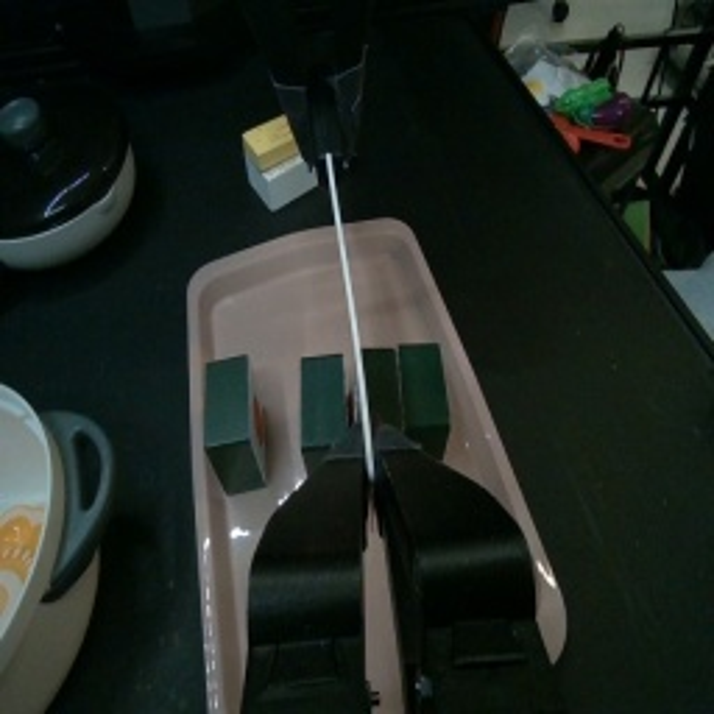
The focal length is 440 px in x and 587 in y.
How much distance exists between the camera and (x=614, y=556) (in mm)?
223

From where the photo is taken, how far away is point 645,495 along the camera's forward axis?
238mm

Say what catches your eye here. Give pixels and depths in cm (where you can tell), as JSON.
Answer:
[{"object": "tray", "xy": [249, 294], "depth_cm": 30.9}, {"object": "knife", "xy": [352, 297]}]

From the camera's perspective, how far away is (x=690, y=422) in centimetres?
25.8

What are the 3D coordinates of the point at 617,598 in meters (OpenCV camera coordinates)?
(0.128, 0.088, 0.213)

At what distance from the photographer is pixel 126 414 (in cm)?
27.3

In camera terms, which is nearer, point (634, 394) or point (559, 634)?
point (559, 634)

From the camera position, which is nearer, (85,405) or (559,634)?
(559,634)

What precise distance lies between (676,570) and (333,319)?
8.62 inches

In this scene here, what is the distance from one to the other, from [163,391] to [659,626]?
29.0 cm

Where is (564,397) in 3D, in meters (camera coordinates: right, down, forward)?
(0.127, 0.017, 0.268)

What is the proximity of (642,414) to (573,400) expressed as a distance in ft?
0.133

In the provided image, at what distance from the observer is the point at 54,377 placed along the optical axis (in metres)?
0.288

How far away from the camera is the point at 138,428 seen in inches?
10.54

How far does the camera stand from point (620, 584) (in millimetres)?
217

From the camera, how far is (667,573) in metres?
0.218

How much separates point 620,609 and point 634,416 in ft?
0.296
